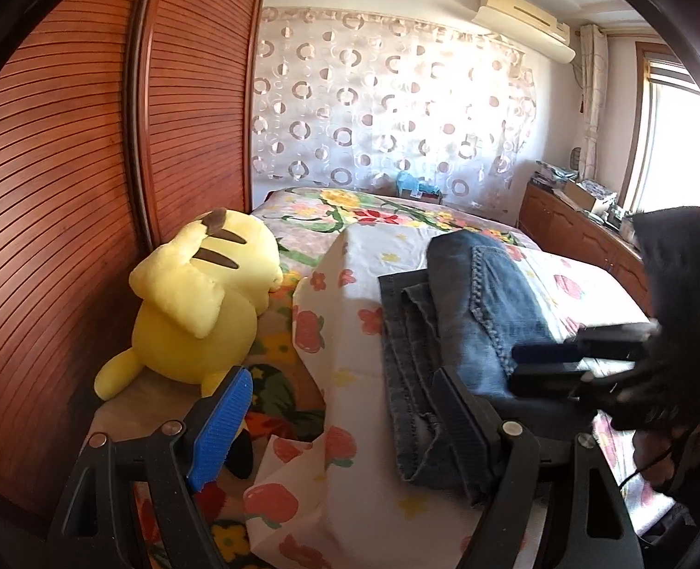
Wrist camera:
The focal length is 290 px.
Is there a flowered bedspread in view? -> Yes
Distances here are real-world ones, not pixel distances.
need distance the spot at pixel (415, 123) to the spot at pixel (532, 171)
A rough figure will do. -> 1.1 m or so.
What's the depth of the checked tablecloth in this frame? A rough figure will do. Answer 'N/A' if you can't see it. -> N/A
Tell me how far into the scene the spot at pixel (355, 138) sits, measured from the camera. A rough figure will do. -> The spot at pixel (355, 138) sits about 1.8 m away.
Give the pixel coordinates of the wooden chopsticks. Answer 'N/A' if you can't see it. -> N/A
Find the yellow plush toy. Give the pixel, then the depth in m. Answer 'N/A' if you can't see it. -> (201, 306), 0.4 m
